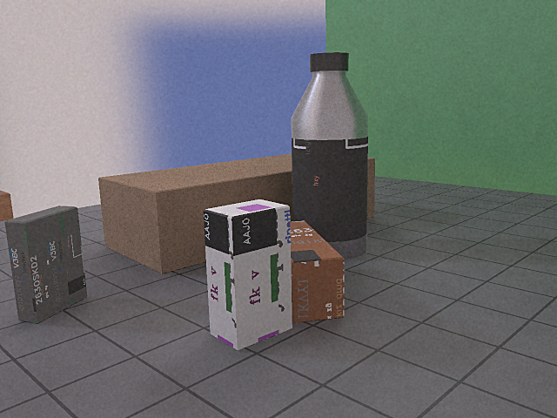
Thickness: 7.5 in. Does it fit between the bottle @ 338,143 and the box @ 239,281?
no

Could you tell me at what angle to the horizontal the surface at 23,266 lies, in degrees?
approx. 90 degrees

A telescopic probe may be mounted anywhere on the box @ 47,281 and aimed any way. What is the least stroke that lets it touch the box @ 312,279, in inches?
approx. 4.8 in

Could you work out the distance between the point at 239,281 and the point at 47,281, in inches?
approx. 5.0 in

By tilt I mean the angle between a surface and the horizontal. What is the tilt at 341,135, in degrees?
approx. 90 degrees

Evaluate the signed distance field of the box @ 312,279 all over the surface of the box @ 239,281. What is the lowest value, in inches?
approx. 0.2 in

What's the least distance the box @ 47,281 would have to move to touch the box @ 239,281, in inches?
approx. 4.1 in

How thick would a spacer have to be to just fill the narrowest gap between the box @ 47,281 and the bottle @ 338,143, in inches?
approx. 6.4 in

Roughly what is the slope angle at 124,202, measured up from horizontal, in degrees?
approx. 90 degrees

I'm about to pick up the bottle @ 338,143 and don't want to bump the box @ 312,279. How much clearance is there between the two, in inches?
approx. 0.9 in

